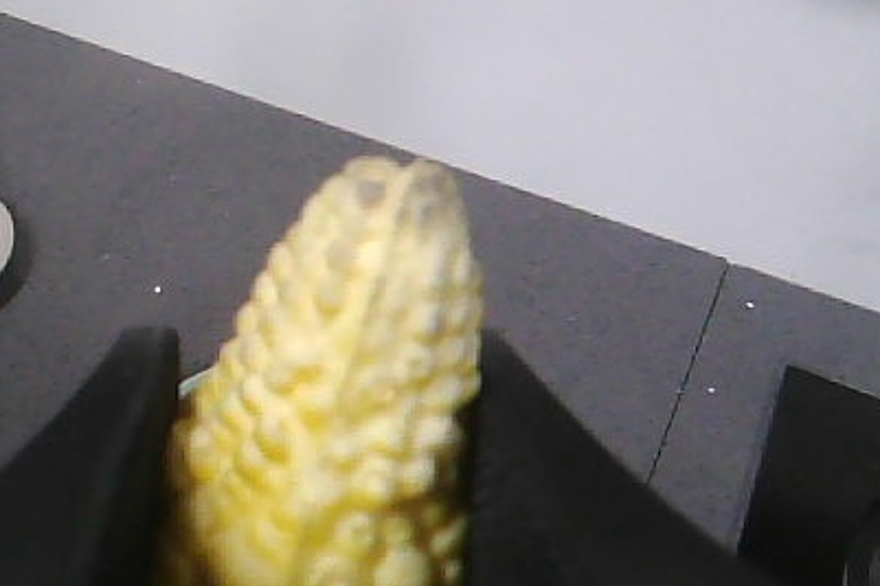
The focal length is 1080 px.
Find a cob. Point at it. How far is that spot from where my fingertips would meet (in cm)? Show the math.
Where the fingertips would meet: at (320, 408), depth ≈ 12.0 cm
Cob: at (308, 571), depth ≈ 8.0 cm
Forward = object depth - fingertip depth = 8.0 - 12.0 = -4.0 cm
Right of the fingertips ≈ -0.1 cm
Down from the fingertips ≈ 0.2 cm
Distance = √(forward² + right² + down²) = √((-4.0)² + (-0.1)² + 0.2²) = 4.0 cm
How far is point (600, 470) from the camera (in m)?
0.085
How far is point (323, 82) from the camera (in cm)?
104.3
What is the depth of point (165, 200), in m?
0.944
